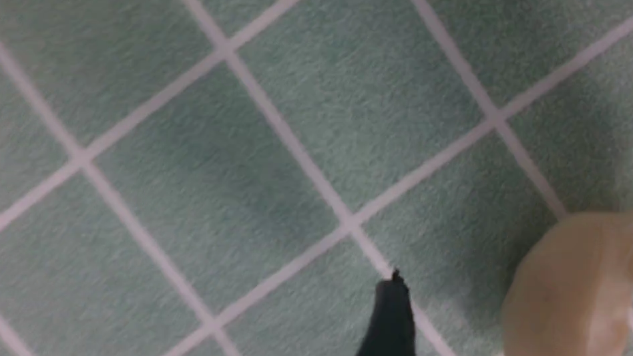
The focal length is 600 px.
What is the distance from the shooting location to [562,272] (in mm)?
123

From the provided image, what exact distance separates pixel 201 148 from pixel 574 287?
8.6 centimetres

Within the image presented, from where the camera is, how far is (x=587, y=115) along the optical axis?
0.138 m

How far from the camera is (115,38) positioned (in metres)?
0.138

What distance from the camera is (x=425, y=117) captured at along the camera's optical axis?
0.456 ft

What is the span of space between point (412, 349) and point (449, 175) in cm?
6.0

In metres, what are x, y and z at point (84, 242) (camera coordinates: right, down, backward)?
(-0.055, 0.015, -0.145)

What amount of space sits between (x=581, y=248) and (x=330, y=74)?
2.55 inches

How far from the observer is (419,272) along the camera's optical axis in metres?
0.145

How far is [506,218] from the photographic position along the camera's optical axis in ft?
0.468

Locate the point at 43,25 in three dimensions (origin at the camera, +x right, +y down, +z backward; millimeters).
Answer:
(-61, -34, -138)

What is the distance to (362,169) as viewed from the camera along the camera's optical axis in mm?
141

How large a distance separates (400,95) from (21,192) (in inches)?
3.58

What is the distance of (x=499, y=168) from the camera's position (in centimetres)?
14.1

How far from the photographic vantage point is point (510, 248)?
0.470 feet

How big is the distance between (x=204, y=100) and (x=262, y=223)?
0.032 m

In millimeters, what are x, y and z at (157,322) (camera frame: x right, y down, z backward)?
(-38, 35, -148)

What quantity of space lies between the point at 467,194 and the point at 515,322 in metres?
0.031
